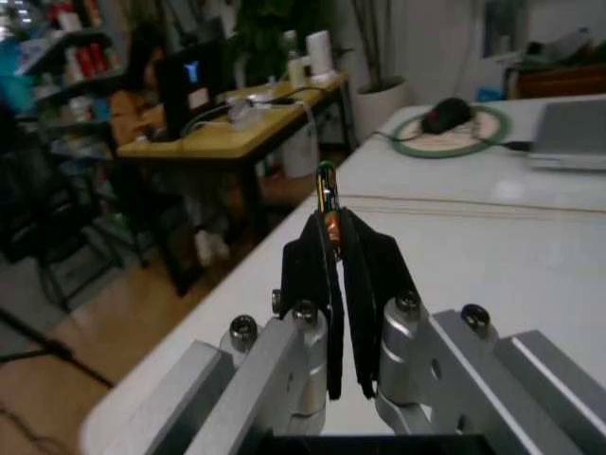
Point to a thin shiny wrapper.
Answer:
(326, 193)

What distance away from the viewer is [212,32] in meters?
2.734

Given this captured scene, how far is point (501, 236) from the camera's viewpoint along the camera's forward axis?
0.353 metres

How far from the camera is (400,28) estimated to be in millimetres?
2197

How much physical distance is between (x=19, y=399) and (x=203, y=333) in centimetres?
186.0

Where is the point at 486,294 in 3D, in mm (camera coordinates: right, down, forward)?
(184, 48, 302)

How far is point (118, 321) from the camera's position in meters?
1.803

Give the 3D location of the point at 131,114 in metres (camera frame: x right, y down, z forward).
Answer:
(-0.872, -0.446, 1.567)

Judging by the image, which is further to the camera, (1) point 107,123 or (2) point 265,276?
(1) point 107,123

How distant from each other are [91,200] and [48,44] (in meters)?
0.818

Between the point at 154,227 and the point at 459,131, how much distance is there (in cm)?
159.0

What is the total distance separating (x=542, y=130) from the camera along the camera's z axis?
467 millimetres

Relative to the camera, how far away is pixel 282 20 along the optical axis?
2.164 m

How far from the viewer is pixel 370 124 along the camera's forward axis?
2093 millimetres

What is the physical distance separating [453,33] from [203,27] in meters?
2.092

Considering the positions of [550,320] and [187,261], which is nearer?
[550,320]

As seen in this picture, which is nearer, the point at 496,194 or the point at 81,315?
the point at 496,194

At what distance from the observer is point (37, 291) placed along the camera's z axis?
2272 mm
